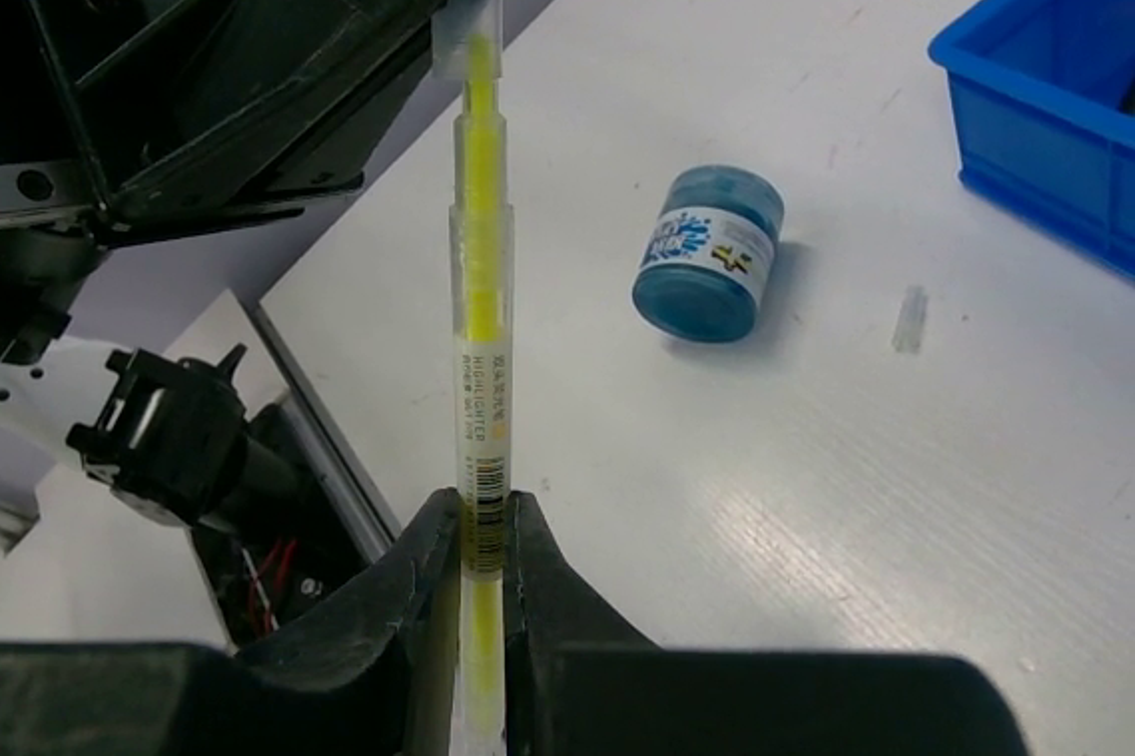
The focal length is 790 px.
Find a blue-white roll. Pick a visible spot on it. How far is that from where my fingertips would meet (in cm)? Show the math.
Where the fingertips would meet: pixel (483, 512), depth ≈ 14.9 cm
Blue-white roll: pixel (711, 252), depth ≈ 37.8 cm
Forward = object depth - fingertip depth = 37.8 - 14.9 = 22.9 cm
Right of the fingertips ≈ 10.1 cm
Down from the fingertips ≈ -9.6 cm
Straight-line distance = √(forward² + right² + down²) = √(22.9² + 10.1² + (-9.6)²) = 26.8 cm
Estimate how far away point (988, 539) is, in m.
0.307
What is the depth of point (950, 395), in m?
0.343
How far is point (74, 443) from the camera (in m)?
0.407
